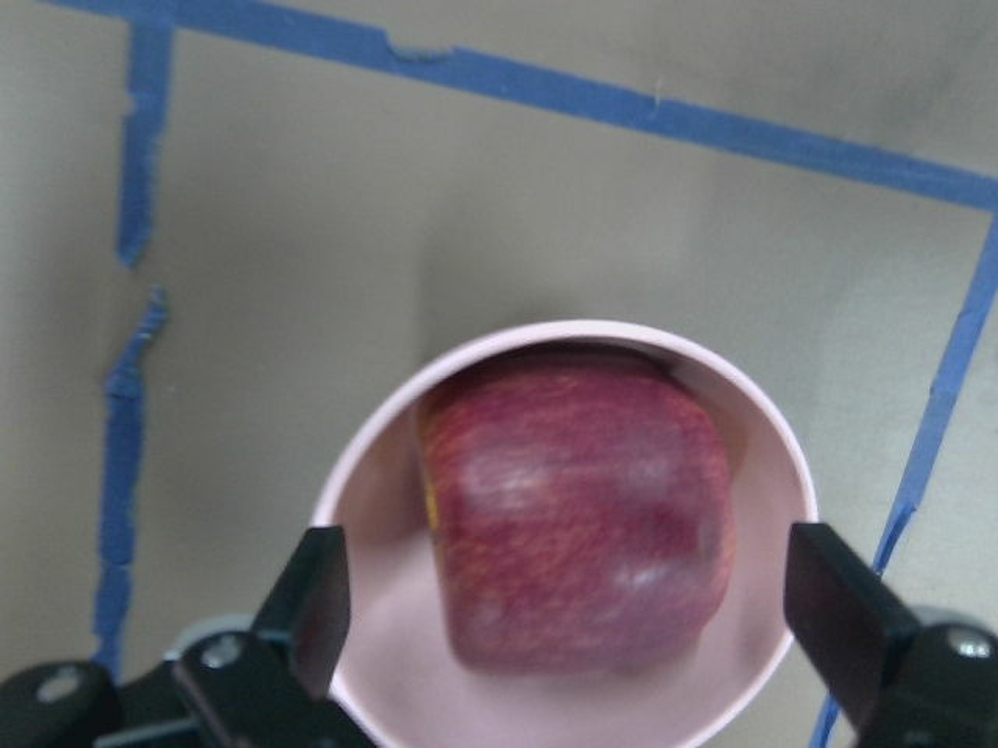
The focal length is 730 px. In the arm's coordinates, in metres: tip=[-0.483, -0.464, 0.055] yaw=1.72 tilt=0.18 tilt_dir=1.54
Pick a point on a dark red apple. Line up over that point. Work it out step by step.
Dark red apple: at (577, 532)
Going straight down, the gripper lands at: (564, 548)
Offset right in the image ~ 0.002 m
Offset up in the image ~ 0.006 m
Image right, in the arm's axes = (cos(yaw), sin(yaw)) = (cos(1.72), sin(1.72)) = (-0.149, 0.989)
Image up, in the arm's axes = (-sin(yaw), cos(yaw)) = (-0.989, -0.149)
Move = offset right * image right + offset up * image up = 0.002 * (-0.149, 0.989) + 0.006 * (-0.989, -0.149) = (-0.006, 0.001) m
New position = tip + move = (-0.483, -0.464) + (-0.006, 0.001) = (-0.489, -0.463) m
Distance to move = sqrt((-0.006)**2 + 0.001**2) = 0.006 m
Lined up before moving (within 0.02 m)? 0.006 < 0.02, so yes
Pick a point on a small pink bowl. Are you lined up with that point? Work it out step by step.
Small pink bowl: at (376, 469)
Going straight down, the gripper lands at: (564, 548)
Offset right in the image ~ -0.040 m
Offset up in the image ~ 0.012 m
Image right, in the arm's axes = (cos(yaw), sin(yaw)) = (cos(1.72), sin(1.72)) = (-0.149, 0.989)
Image up, in the arm's axes = (-sin(yaw), cos(yaw)) = (-0.989, -0.149)
Move = offset right * image right + offset up * image up = -0.040 * (-0.149, 0.989) + 0.012 * (-0.989, -0.149) = (-0.006, -0.041) m
New position = tip + move = (-0.483, -0.464) + (-0.006, -0.041) = (-0.489, -0.505) m
Distance to move = sqrt((-0.006)**2 + (-0.041)**2) = 0.041 m
Lined up (within 0.02 m)? 0.041 >= 0.02, so no
